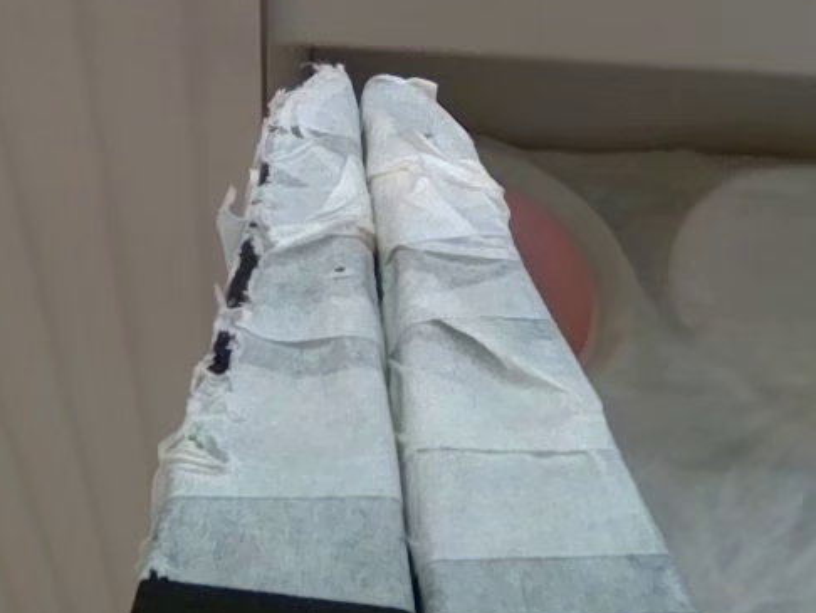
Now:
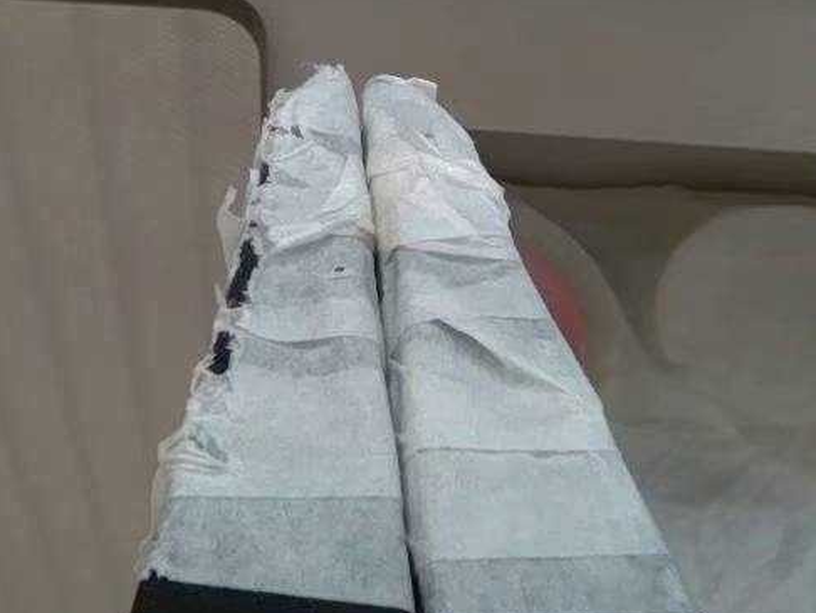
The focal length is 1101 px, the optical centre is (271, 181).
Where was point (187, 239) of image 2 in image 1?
[183, 176]
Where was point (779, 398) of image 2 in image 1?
[799, 362]
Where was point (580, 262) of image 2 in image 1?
[591, 225]
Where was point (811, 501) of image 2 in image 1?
out of view
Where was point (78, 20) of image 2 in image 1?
out of view
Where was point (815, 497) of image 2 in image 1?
out of view
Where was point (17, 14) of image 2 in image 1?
out of view
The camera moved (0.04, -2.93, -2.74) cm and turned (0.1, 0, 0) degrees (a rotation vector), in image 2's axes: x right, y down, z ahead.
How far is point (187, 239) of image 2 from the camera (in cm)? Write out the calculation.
Match in image 1: (183, 176)
Lens distortion: small
Corrected for the turn = (183, 176) rotated by (-0.1, 0, 0) degrees = (183, 178)
Parallax in y = 178 − 239 = -61 px
Pixels from centre = 178 − 181 = -3 px
Depth = (focal length × move down − pixels from centre × move ahead) ÷ parallax = (1101 × (-2.93) − (-3) × (-2.74)) ÷ (-61) = (-3225.93 − 8.22) ÷ (-61) = -3234.15 ÷ (-61) = 53.0 cm
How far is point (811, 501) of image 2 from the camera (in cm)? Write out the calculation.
Match in image 1: out of view, so can't triangulate
Depth ≈ 72.3 cm
